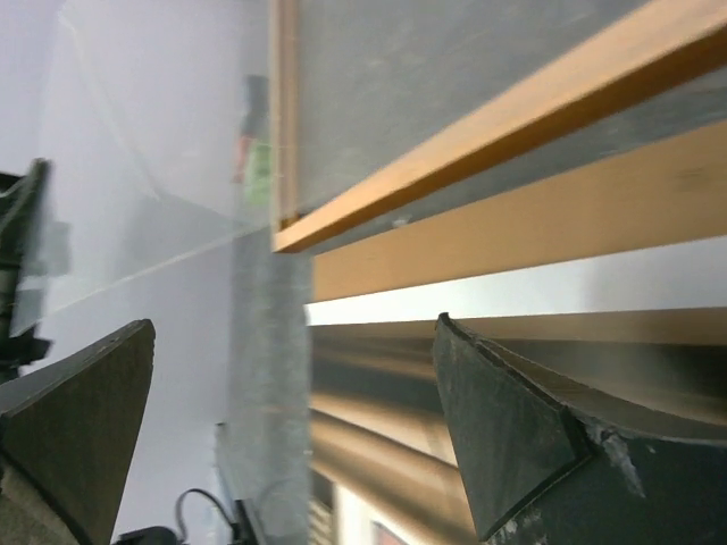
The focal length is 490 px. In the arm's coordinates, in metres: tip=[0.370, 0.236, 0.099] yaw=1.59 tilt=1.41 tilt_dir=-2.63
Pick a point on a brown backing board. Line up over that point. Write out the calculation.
Brown backing board: at (679, 39)
Where the gripper would land: (520, 333)
Error right in the picture ~ 0.074 m
Error up in the picture ~ 0.065 m
Picture right, in the arm's axes = (cos(yaw), sin(yaw)) = (cos(1.59), sin(1.59)) = (-0.019, 1.000)
Picture up, in the arm's axes = (-sin(yaw), cos(yaw)) = (-1.000, -0.019)
Move = error right * picture right + error up * picture up = 0.074 * (-0.019, 1.000) + 0.065 * (-1.000, -0.019) = (-0.066, 0.073) m
New position = tip + move = (0.370, 0.236) + (-0.066, 0.073) = (0.304, 0.309) m
Distance to move = sqrt((-0.066)**2 + 0.073**2) = 0.098 m
Already lined up (within 0.02 m)? 0.098 >= 0.02, so no
